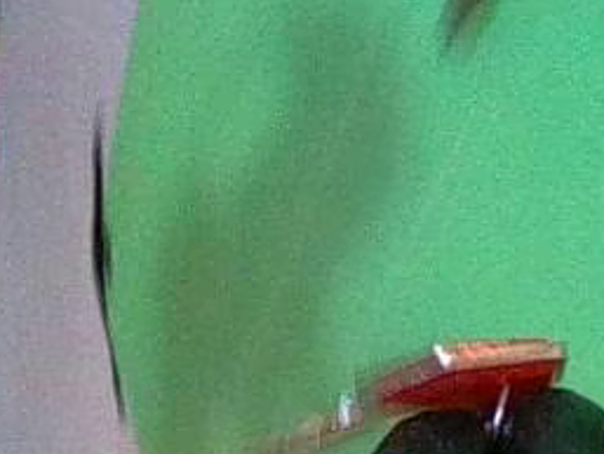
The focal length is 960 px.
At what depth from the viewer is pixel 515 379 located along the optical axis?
0.309 feet

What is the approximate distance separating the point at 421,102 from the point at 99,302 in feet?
0.977

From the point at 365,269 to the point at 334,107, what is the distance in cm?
4.6

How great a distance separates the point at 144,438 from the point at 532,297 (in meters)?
0.270

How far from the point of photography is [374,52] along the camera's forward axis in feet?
0.780

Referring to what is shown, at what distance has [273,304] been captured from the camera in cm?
28.8

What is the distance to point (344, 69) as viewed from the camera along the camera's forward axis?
9.88 inches

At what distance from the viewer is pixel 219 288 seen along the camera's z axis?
32.9cm

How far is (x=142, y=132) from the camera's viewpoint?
409mm

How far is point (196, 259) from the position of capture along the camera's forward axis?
0.351 meters

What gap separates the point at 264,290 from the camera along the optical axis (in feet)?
0.964

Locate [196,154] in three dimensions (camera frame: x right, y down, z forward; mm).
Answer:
(-37, -25, 351)

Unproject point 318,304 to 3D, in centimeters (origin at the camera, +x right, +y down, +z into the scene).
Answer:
(0.5, 2.2, 26.2)

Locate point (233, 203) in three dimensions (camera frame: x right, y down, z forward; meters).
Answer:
(-0.022, -0.007, 0.318)

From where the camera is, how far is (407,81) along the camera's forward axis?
22.4 centimetres

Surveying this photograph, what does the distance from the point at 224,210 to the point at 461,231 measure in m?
0.136
